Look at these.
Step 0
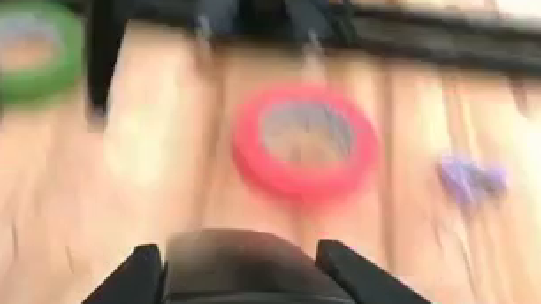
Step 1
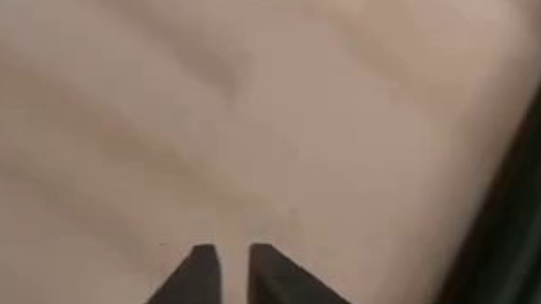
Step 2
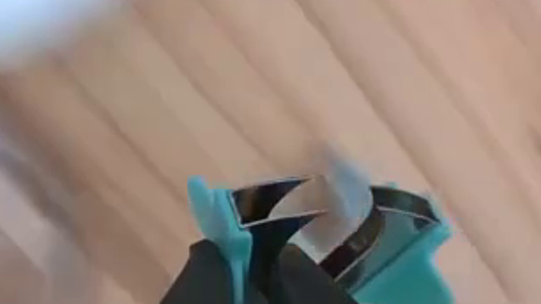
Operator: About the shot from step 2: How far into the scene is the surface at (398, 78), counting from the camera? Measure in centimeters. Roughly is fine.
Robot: Approximately 26 cm.
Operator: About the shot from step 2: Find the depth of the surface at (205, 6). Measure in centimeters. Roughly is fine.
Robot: Approximately 24 cm.
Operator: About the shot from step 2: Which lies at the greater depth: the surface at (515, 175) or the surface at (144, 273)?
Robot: Probably the surface at (515, 175).
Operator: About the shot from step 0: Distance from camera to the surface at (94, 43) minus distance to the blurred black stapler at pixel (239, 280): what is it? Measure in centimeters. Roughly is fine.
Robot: Estimated 9 cm.
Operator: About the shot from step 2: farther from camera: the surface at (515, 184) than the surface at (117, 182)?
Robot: yes
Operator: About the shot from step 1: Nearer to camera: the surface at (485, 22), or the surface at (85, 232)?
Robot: Looks like the surface at (85, 232).
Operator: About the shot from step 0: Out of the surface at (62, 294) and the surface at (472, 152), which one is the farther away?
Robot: The more distant is the surface at (472, 152).
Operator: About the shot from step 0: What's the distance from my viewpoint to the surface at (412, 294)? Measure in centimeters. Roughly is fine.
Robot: The depth is 8 cm.
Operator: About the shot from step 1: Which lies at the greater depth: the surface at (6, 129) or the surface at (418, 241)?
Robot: That would be the surface at (418, 241).
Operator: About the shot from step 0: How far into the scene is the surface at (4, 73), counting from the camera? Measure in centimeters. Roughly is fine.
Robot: I'd say 48 cm.
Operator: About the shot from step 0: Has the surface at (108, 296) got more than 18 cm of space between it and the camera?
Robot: no
